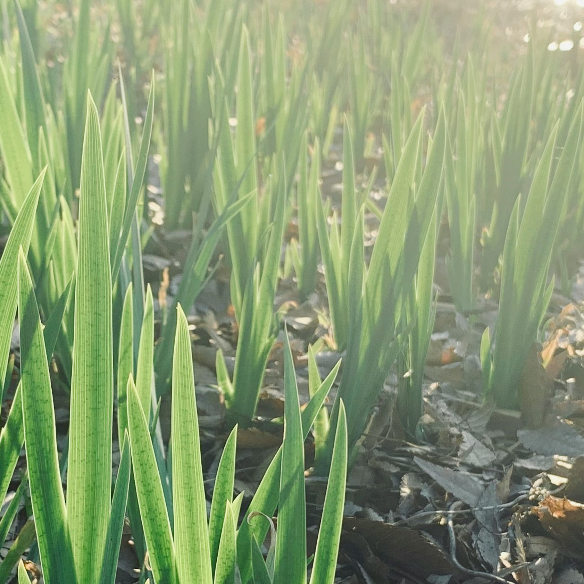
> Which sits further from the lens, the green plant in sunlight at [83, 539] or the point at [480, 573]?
When the point at [480, 573] and the green plant in sunlight at [83, 539] are compared by camera distance, the farther is the point at [480, 573].
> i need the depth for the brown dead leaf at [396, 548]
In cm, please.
The z-distance from the camera to the brown dead leaf at [396, 548] is 99.2 cm.
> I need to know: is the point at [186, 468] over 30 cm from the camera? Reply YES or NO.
YES.
